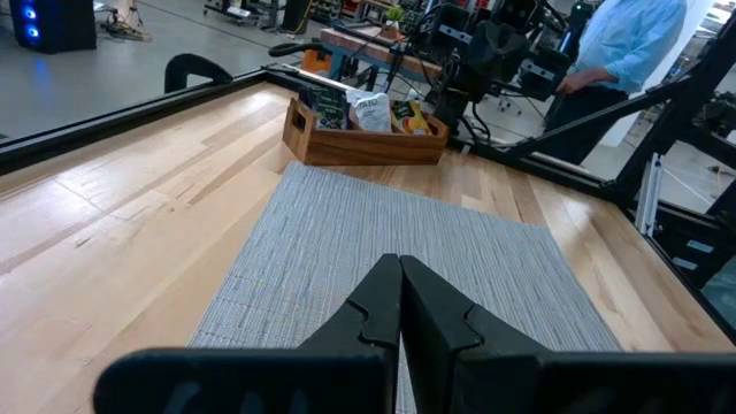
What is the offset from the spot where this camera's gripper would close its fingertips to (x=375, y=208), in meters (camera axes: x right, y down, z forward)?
(-0.004, -0.021, 0.330)

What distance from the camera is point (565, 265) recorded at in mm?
446

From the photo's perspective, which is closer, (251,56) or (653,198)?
(653,198)

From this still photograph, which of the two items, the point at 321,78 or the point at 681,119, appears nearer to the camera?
the point at 681,119

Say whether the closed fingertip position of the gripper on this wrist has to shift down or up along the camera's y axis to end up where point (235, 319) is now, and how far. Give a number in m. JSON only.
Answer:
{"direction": "down", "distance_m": 0.057}

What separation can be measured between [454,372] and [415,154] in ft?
1.779

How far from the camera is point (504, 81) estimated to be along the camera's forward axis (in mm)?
511

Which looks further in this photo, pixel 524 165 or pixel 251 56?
pixel 251 56

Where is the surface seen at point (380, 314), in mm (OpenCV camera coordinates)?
(2, 19, 69)

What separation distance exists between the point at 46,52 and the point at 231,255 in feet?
12.529

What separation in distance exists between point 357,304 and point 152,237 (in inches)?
11.50

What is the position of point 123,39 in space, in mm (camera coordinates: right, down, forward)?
(-2466, -1705, 3678)

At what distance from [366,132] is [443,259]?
21.2cm

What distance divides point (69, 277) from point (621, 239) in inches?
26.71

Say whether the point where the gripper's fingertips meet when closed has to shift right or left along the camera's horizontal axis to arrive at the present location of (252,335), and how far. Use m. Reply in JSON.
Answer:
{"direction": "left", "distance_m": 0.091}

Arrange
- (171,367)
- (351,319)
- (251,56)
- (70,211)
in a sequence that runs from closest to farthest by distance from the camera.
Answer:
(171,367) → (351,319) → (70,211) → (251,56)

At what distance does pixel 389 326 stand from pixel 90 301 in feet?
0.855

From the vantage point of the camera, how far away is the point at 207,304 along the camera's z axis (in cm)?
26.5

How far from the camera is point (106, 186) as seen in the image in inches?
13.49

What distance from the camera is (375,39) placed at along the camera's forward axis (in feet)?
6.616

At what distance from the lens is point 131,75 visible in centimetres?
303.6

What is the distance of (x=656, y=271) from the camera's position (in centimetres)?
51.9

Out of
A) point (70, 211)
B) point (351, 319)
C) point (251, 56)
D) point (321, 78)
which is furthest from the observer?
point (251, 56)

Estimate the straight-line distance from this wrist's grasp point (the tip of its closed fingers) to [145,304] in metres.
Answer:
0.222

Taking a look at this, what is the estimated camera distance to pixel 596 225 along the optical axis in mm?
595

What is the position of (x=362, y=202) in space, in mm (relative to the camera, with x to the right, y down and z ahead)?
(-9, -9, 442)

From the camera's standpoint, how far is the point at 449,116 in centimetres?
70.1
